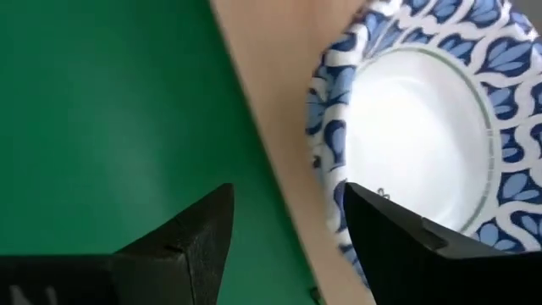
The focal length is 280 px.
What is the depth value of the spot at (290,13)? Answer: ~20.2 cm
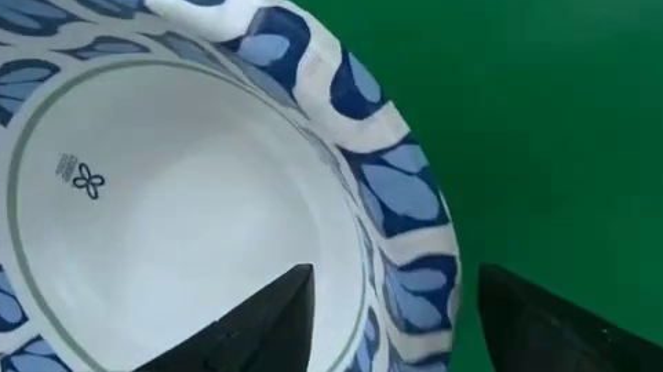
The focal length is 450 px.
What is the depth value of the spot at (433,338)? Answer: ~9.2 cm
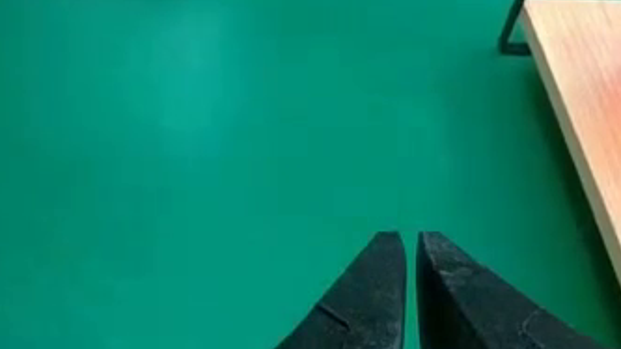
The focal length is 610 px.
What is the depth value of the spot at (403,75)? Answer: ~39.7 cm
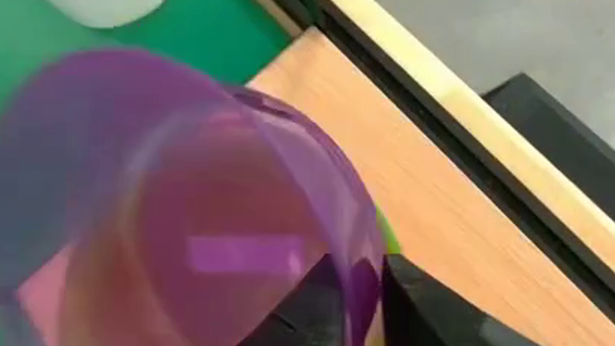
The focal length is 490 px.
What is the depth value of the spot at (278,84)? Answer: ~23.4 cm
